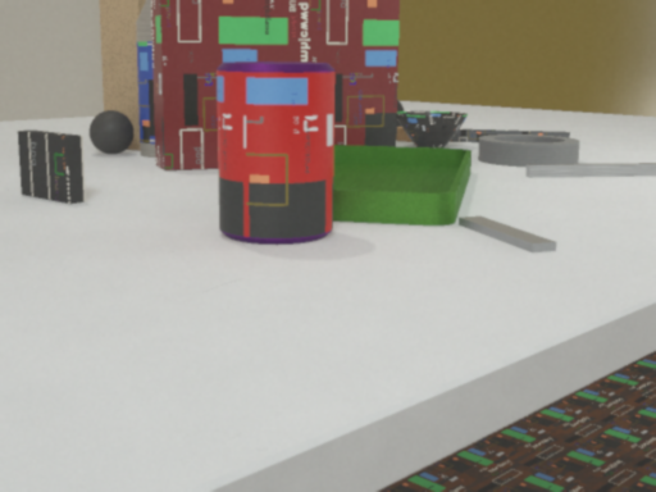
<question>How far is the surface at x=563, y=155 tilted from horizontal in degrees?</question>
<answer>90</answer>
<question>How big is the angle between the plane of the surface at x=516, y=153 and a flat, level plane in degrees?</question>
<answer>90</answer>
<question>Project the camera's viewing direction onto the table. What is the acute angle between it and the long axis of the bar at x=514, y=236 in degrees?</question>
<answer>21</answer>
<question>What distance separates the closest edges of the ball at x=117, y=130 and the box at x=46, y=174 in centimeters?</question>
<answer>25</answer>
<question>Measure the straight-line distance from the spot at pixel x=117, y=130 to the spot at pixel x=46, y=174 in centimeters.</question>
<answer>29</answer>
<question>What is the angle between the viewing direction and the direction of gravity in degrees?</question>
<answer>78</answer>
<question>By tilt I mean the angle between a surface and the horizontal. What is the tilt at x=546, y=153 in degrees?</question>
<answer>90</answer>
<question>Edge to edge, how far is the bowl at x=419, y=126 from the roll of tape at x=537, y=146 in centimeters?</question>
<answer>7</answer>
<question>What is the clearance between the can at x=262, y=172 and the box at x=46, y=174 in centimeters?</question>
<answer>16</answer>
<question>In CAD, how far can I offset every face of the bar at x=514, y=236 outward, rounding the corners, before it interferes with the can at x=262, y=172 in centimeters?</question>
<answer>9</answer>
